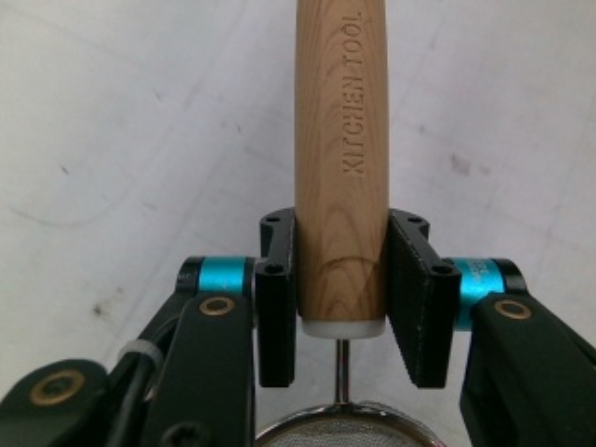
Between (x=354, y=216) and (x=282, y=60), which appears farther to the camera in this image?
(x=282, y=60)

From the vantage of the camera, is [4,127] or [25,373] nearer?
[25,373]

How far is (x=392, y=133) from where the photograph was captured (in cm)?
16.4

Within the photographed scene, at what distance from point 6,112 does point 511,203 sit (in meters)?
0.208

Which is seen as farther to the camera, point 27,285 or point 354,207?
point 27,285

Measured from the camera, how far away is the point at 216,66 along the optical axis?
173 millimetres

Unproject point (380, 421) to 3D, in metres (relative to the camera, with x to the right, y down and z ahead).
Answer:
(0.018, 0.043, 0.087)

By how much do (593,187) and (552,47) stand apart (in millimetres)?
66

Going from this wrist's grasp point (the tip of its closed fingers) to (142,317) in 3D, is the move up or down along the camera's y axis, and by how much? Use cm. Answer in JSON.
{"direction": "down", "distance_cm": 2.6}

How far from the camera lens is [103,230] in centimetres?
15.4

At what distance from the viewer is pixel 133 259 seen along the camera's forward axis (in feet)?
0.493

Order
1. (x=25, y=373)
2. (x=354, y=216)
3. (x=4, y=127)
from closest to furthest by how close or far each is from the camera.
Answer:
(x=354, y=216) → (x=25, y=373) → (x=4, y=127)

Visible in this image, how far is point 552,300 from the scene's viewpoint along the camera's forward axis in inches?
5.70

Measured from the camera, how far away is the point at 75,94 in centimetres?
17.0

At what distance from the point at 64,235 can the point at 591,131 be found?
0.213 meters

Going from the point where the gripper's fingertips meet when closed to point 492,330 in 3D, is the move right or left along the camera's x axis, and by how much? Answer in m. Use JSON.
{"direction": "right", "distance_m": 0.020}

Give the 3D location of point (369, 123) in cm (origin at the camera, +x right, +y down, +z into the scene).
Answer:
(1.5, -2.1, 8.4)

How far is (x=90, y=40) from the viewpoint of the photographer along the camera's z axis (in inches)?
7.00

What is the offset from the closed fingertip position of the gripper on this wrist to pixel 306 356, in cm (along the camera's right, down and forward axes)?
(-0.8, 3.8, 2.4)

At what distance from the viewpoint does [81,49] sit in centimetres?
17.7

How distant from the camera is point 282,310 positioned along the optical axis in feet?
0.223

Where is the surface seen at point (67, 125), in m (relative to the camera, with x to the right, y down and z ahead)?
(-0.094, -0.040, 0.166)

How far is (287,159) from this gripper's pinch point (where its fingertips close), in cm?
6.0

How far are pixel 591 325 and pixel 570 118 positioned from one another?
0.274ft

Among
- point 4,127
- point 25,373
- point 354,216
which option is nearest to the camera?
point 354,216

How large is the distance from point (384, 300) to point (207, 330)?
0.128 ft

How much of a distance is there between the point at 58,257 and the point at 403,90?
0.497 ft
